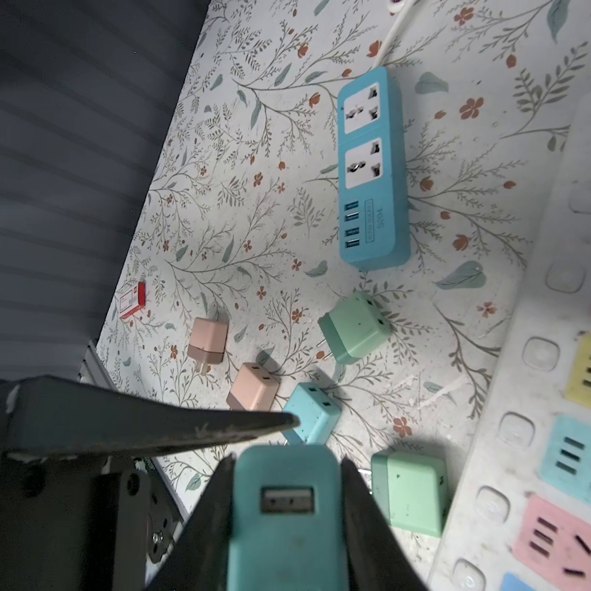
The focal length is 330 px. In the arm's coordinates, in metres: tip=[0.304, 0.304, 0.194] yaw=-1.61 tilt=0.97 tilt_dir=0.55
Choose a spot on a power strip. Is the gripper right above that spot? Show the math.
Power strip: pixel (373, 189)
Going straight down, the gripper lands at: (452, 425)
Offset right in the image ≈ -0.029 m
Offset up in the image ≈ 0.169 m
Image right, in the arm's axes = (cos(yaw), sin(yaw)) = (cos(-1.61), sin(-1.61)) = (-0.039, -0.999)
Image up, in the arm's axes = (-sin(yaw), cos(yaw)) = (0.999, -0.039)
Move = offset right × image right + offset up × image up = -0.029 × (-0.039, -0.999) + 0.169 × (0.999, -0.039) = (0.170, 0.022) m
New position = tip + move = (0.304, 0.304) + (0.170, 0.022) = (0.474, 0.326) m
Length of the move = √(0.170² + 0.022²) = 0.171 m
Lined up (within 0.02 m)? 0.171 ≥ 0.02, so no
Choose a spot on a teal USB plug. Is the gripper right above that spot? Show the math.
Teal USB plug: pixel (288, 536)
Going straight down, the gripper lands at: (452, 425)
Offset right in the image ≈ 0.013 m, ignoring height (the point only appears left of the landing spot because of the viewpoint)
Offset up in the image ≈ -0.006 m
Image right, in the arm's axes = (cos(yaw), sin(yaw)) = (cos(-1.61), sin(-1.61)) = (-0.039, -0.999)
Image up, in the arm's axes = (-sin(yaw), cos(yaw)) = (0.999, -0.039)
Move = offset right × image right + offset up × image up = 0.013 × (-0.039, -0.999) + (-0.006) × (0.999, -0.039) = (-0.007, -0.013) m
New position = tip + move = (0.304, 0.304) + (-0.007, -0.013) = (0.297, 0.291) m
Length of the move = √((-0.007)² + (-0.013)²) = 0.015 m
Lined up (within 0.02 m)? 0.015 < 0.02, so yes
